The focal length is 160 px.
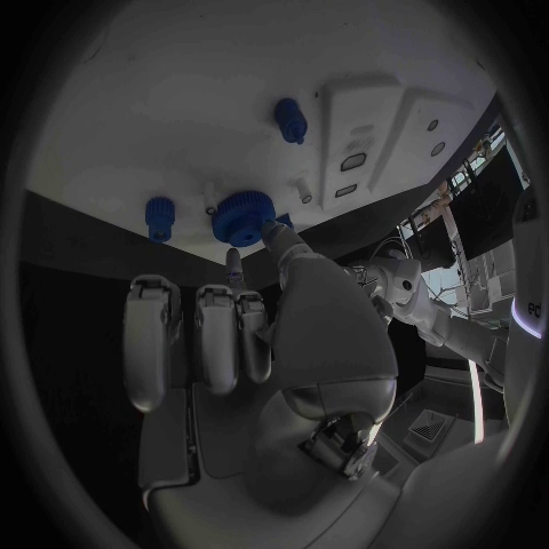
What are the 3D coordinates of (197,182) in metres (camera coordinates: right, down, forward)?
(-0.050, -0.049, 0.089)

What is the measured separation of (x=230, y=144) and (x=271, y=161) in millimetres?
33

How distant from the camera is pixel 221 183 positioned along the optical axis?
0.099 m

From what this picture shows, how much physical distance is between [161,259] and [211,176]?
0.402 feet

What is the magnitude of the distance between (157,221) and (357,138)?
0.144m

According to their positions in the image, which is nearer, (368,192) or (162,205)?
(162,205)

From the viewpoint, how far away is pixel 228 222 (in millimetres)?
124

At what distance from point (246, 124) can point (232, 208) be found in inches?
2.17

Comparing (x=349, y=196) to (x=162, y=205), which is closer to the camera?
(x=162, y=205)

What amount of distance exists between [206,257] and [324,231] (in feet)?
0.649

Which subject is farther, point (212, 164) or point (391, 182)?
point (391, 182)

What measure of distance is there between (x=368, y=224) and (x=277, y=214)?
0.863 ft

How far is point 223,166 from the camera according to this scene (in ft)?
0.285

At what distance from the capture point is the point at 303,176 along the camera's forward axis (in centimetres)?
11.9

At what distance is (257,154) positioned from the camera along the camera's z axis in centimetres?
8.8

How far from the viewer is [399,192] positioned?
7.29 inches

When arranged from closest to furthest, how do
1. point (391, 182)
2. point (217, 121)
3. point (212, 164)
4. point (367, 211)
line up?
1. point (217, 121)
2. point (212, 164)
3. point (391, 182)
4. point (367, 211)

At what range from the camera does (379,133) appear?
0.078 meters

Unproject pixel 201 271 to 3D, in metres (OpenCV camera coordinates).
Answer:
(-0.116, -0.003, 0.243)

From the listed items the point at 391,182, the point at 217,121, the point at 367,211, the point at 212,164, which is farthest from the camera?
the point at 367,211

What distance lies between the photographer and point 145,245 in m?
0.123

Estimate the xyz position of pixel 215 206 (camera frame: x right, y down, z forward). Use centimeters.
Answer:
(-3.6, -3.5, 9.3)

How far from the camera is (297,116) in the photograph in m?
0.060
